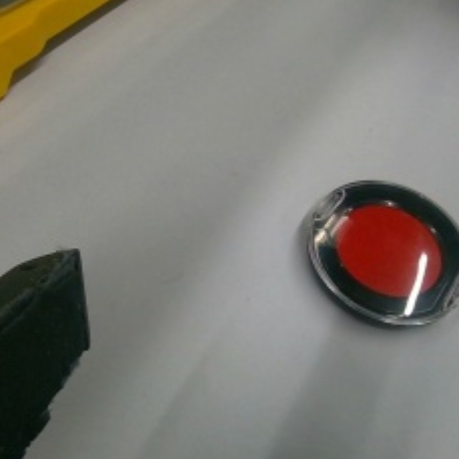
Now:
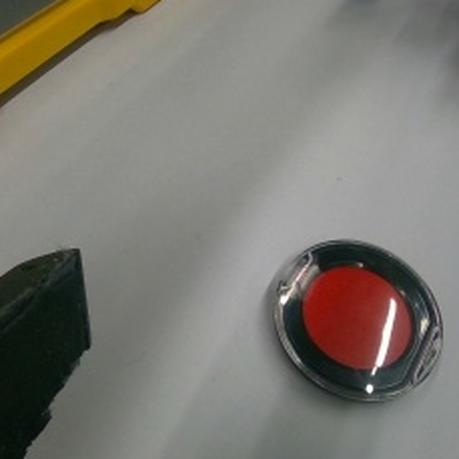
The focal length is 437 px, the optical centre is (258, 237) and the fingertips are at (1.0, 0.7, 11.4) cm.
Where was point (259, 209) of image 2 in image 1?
[293, 152]
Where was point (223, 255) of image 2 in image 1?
[258, 191]
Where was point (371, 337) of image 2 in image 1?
[404, 269]
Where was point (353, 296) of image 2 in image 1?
[386, 231]
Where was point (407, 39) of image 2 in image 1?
[444, 7]
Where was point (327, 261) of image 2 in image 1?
[360, 198]
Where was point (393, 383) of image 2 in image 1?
[426, 309]
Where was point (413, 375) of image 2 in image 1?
[444, 304]
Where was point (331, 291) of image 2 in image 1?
[364, 226]
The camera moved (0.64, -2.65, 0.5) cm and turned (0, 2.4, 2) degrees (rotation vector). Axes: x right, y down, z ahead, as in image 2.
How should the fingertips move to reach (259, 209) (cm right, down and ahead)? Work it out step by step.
In image 1: (293, 152)
Lens distortion: small
With the camera's turn undone = (293, 152) rotated by (0, -2.4, -2) degrees = (272, 151)
Shift in y = 151 − 209 = -58 px
Pixels from centre = 151 − 237 = -86 px
Depth = (focal length × move down − pixels from centre × move ahead) ÷ shift = (437 × (-2.65) − (-86) × 0.5) ÷ (-58) = (-1158.05 − (-43)) ÷ (-58) = -1115.05 ÷ (-58) = 19.2 cm
Right of the camera = (x − centre x) × depth ÷ focal length = (259 − 258) × 19.2 ÷ 437 = 0.0 cm
Down from the camera = (y − centre y) × depth ÷ focal length = (209 − 237) × 19.2 ÷ 437 = -1.2 cm
Offset = (right, down, depth) − fingertips = (0.0, -1.2, 19.2) − (1.0, 0.7, 11.4) = (-1.0, -1.9, 7.8) cm
Would closing now pinch that exact spot? no
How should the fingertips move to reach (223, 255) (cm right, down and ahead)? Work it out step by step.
In image 1: (258, 191)
Lens distortion: small
With the camera's turn undone = (258, 191) rotated by (0, -2.4, -2) degrees = (238, 191)
Shift in y = 191 − 255 = -64 px
Pixels from centre = 191 − 237 = -46 px
Depth = (focal length × move down − pixels from centre × move ahead) ÷ shift = (437 × (-2.65) − (-46) × 0.5) ÷ (-64) = (-1158.05 − (-23)) ÷ (-64) = -1135.05 ÷ (-64) = 17.7 cm
Right of the camera = (x − centre x) × depth ÷ focal length = (223 − 258) × 17.7 ÷ 437 = -1.4 cm
Down from the camera = (y − centre y) × depth ÷ focal length = (255 − 237) × 17.7 ÷ 437 = 0.7 cm
Offset = (right, down, depth) − fingertips = (-1.4, 0.7, 17.7) − (1.0, 0.7, 11.4) = (-2.4, 0.0, 6.3) cm
Would closing now pinch that exact spot? no
